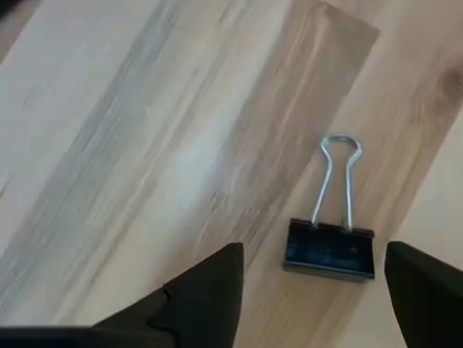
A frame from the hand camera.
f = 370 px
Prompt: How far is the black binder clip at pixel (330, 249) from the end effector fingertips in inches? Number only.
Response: 1.3

